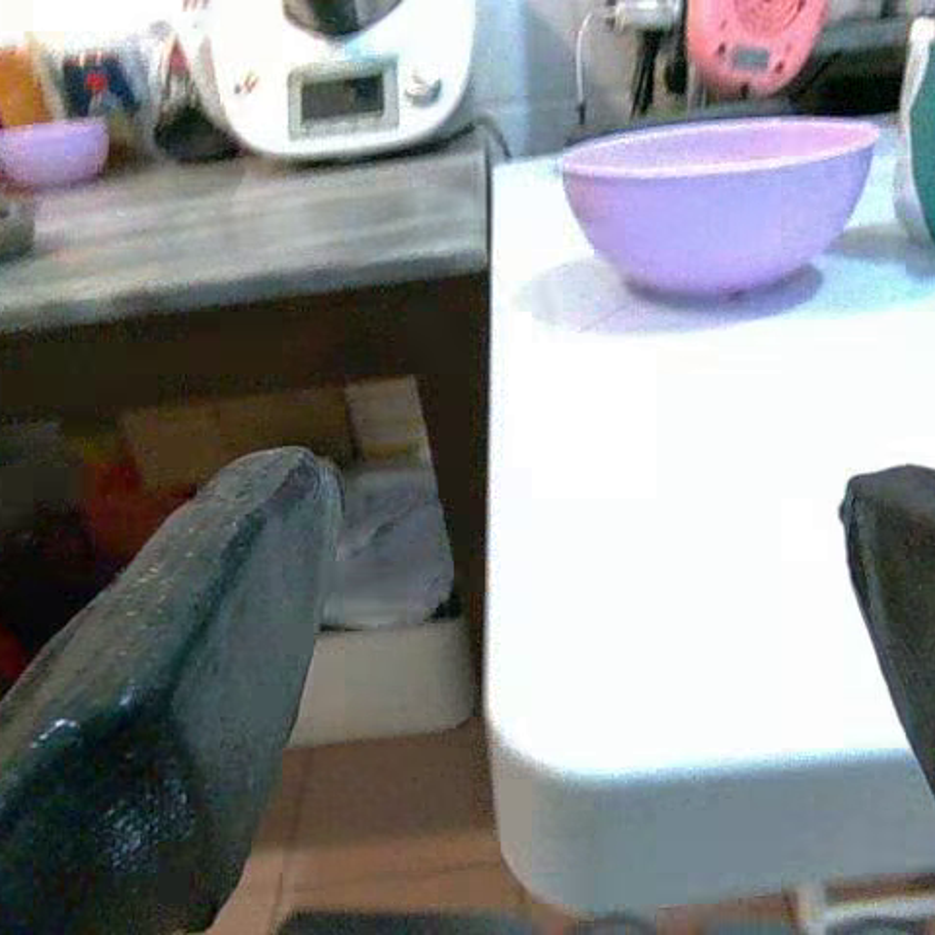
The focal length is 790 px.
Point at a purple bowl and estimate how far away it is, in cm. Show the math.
Location: (719, 205)
Opposite edges: (576, 215), (858, 200)
Apparent span = √((858 - 576)² + (215 - 200)²) = 282 px
Physical span ≈ 12.1 cm
Depth = focal length × physical span / apparent span = 790 × 12.1 / 282 = 33.9 cm
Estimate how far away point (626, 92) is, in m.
1.143
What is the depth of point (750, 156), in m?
0.418
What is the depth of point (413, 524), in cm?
105.5
